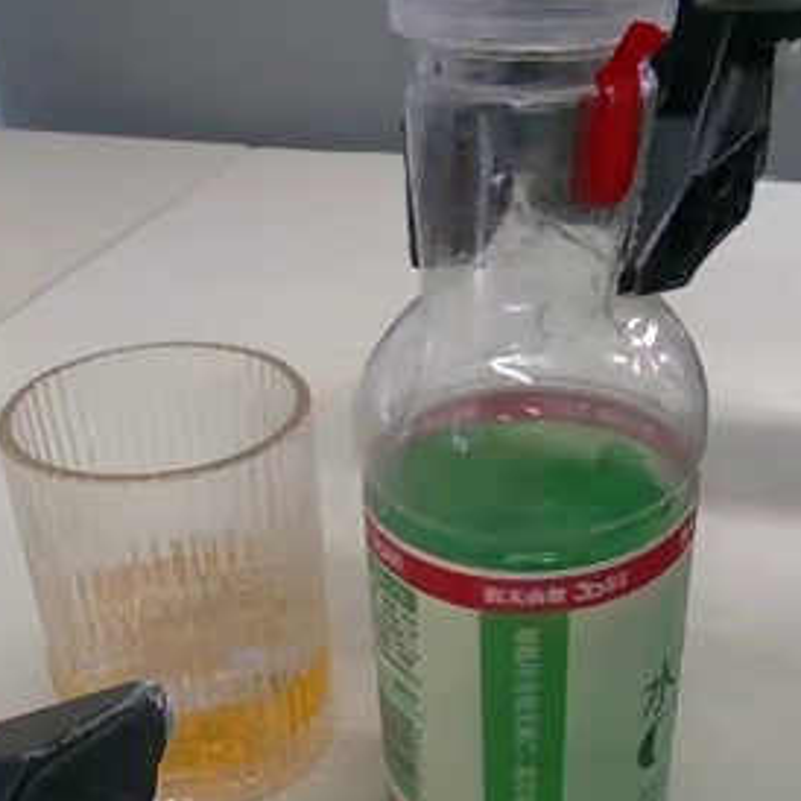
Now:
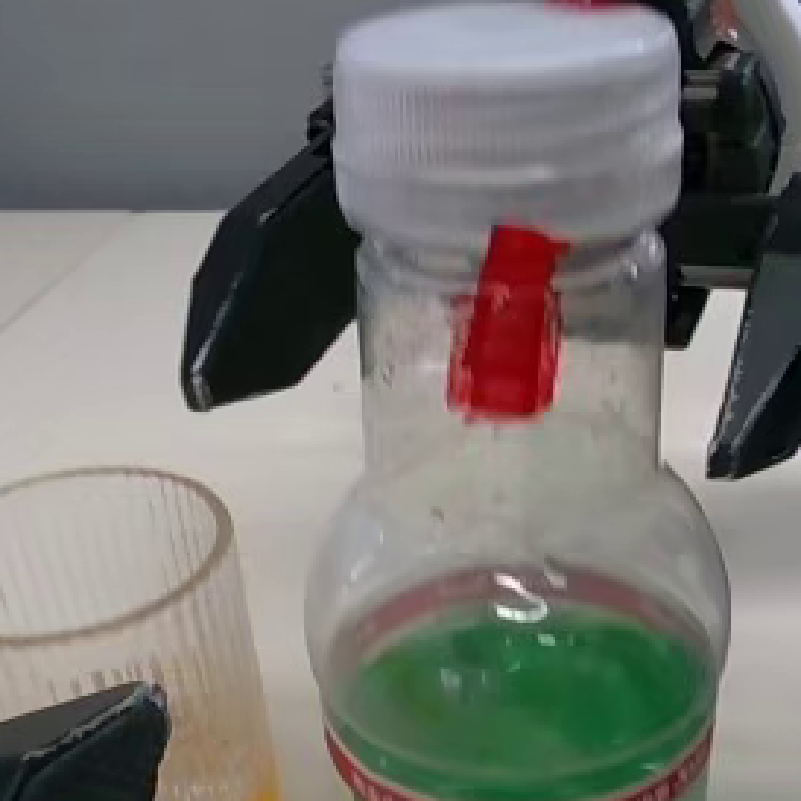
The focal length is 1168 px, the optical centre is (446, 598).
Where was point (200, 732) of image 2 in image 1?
[260, 590]
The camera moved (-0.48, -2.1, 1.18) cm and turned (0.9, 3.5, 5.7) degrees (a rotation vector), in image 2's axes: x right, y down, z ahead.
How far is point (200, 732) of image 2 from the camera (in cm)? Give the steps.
In image 1: (260, 590)
Lens distortion: small
With the camera's turn undone = (260, 590) rotated by (-0.9, -3.5, -5.7) degrees = (187, 631)
Disparity in y = 631 - 732 = -101 px
Pixels from centre = 631 - 598 = 33 px
Depth = (focal length * move down - pixels from centre * move ahead) / disparity = (1168 * (-2.1) - 33 * 1.18) / (-101) = (-2452.8 - 38.94) / (-101) = -2491.74 / (-101) = 24.7 cm
